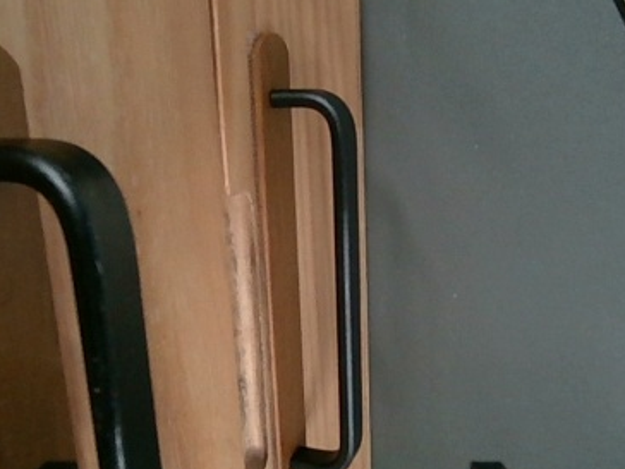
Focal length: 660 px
Q: Depth reading at the spot at pixel (613, 392), in inches? Round it.
A: About 15 inches.
Q: Which one is closer to the lens, the spot at pixel (304, 457) or the thin black bar handle at (112, 351), in this image?
A: Looks like the thin black bar handle at (112, 351).
Q: From the camera's point of view, is the spot at pixel (201, 339) or the spot at pixel (467, 445) farther away?
A: The spot at pixel (467, 445) is deeper.
Q: Give the depth of the spot at pixel (157, 208) relative to the camera. (Unit: inches) Round it.
A: That's 8 inches.
